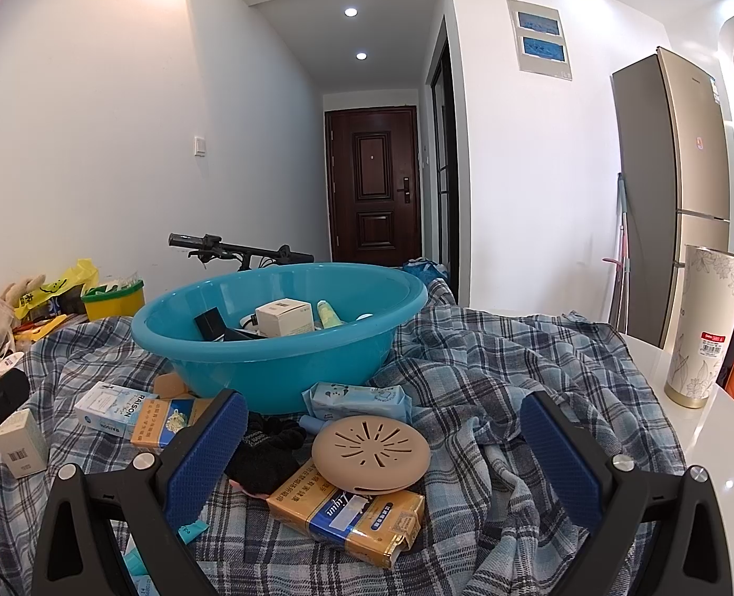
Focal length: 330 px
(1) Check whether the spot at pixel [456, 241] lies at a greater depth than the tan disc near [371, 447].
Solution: yes
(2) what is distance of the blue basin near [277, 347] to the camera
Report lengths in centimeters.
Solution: 21.5 cm
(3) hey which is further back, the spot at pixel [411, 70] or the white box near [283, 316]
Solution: the spot at pixel [411, 70]
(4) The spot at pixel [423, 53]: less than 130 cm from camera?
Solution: no
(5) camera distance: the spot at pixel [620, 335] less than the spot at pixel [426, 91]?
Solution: yes
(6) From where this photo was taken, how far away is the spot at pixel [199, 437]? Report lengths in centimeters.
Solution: 7.3 cm
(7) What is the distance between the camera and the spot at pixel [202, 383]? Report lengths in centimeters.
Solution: 25.5 cm
